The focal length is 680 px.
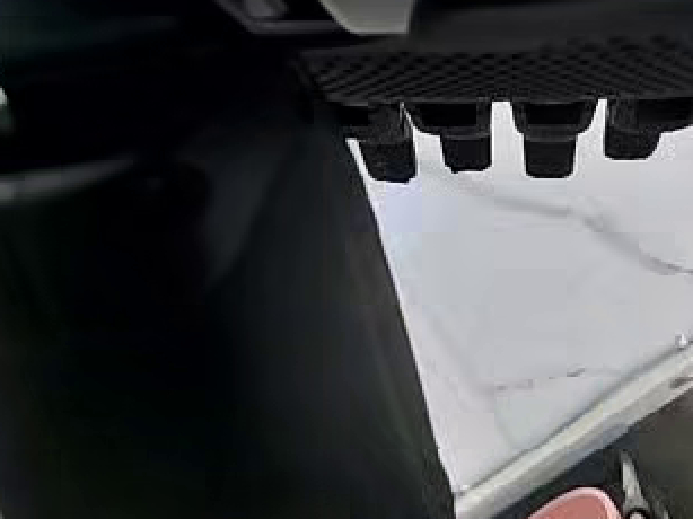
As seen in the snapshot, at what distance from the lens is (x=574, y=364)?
0.52 metres

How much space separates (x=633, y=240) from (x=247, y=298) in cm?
50.6

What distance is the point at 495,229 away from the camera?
545mm

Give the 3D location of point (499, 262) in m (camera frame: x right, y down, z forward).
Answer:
(0.122, 0.003, 0.542)

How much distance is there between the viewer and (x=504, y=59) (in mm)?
68

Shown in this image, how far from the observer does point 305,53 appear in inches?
2.53

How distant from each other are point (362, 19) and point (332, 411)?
34 mm

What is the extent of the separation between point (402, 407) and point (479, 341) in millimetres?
487

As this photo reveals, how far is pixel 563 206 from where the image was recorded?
20.74 inches

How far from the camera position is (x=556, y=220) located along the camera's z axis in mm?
528

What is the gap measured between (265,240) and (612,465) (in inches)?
13.96

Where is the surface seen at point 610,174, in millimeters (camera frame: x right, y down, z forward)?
(206, -68, 515)

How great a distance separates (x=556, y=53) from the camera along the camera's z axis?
0.07 m

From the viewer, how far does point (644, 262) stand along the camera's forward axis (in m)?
0.50

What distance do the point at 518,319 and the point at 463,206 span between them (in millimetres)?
103

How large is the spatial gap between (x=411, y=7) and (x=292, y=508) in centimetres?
4.4

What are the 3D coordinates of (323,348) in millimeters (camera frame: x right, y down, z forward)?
(-2, 8, 62)

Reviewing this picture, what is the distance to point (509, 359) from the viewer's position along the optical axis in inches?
21.12
